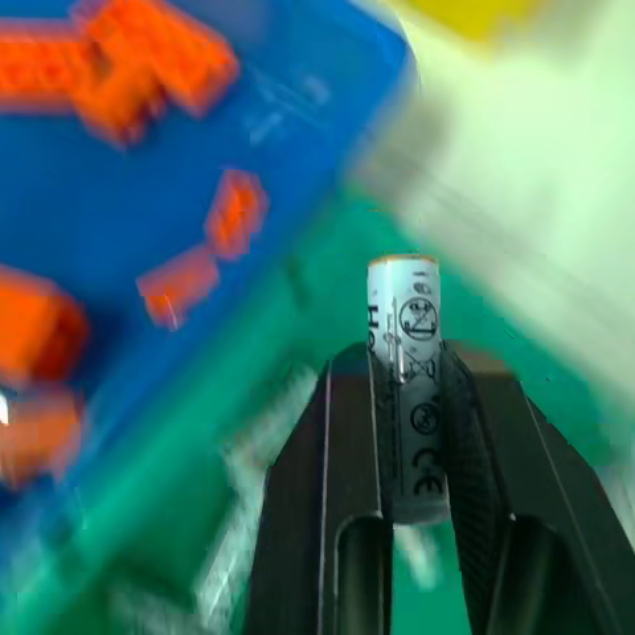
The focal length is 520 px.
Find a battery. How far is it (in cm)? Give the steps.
Location: (404, 283)
Endpoints: (402, 255), (411, 523)
Size in the image = √((411 - 402)² + (523 - 255)²) = 268 px
True size ≈ 4.6 cm
Depth = focal length · true size / size in the image = 520 · 4.6 / 268 = 8.9 cm
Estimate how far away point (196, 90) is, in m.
0.218
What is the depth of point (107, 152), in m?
0.214
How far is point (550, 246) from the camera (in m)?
0.248
